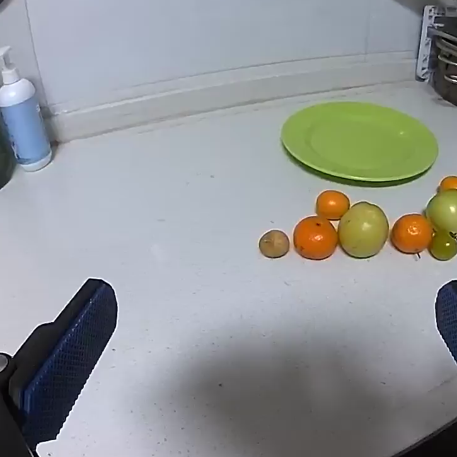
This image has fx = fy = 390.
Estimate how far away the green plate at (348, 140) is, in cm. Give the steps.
Physical size ≈ 22.2 cm
Edge pixels: (281, 132), (437, 150)
Apparent size = √((437 − 281)² + (150 − 132)²) = 157 px
Distance = focal length × physical size ÷ apparent size = 390 × 22.2 ÷ 157 = 55.1 cm
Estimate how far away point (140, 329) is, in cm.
29.5
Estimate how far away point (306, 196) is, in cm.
45.2
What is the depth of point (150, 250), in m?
0.376
